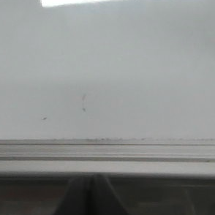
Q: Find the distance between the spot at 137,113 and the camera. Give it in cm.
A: The spot at 137,113 sits about 20.6 cm away.
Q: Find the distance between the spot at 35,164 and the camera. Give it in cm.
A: The spot at 35,164 sits about 19.5 cm away.
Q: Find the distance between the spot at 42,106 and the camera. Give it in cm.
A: The spot at 42,106 sits about 20.8 cm away.
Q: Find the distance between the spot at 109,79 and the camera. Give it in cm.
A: The spot at 109,79 sits about 20.9 cm away.
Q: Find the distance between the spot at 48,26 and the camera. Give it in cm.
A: The spot at 48,26 sits about 21.3 cm away.
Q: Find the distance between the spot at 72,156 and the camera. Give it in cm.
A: The spot at 72,156 sits about 19.7 cm away.
